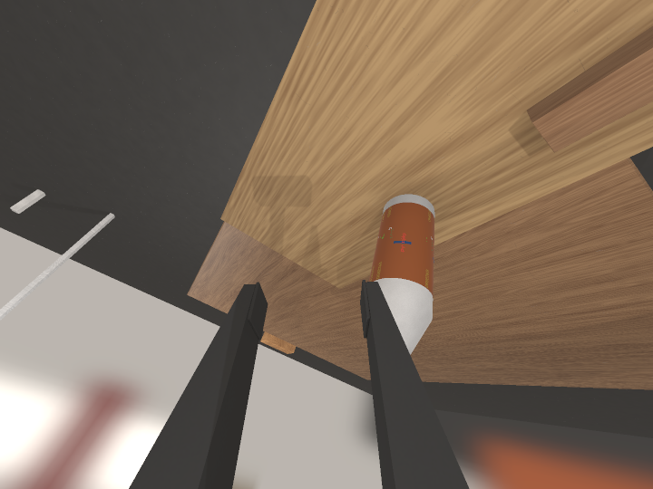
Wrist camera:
The z-distance from the camera to the bottle @ x=406, y=263 is 23.9 centimeters.
Measured from the camera, the block @ x=598, y=95 is 17.0 centimeters away.
From the look of it, the spot at x=443, y=68 is 20.0 centimeters from the camera.
The depth at the spot at x=29, y=62 is 112.1 centimeters.
